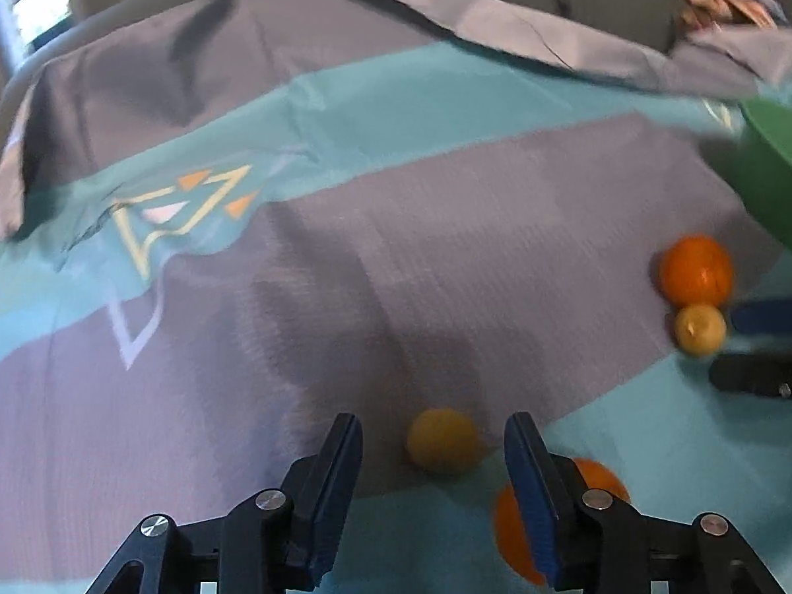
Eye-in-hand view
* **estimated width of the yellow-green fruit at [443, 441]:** 2.7 cm
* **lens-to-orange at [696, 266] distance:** 17.3 cm
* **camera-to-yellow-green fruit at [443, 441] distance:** 13.8 cm
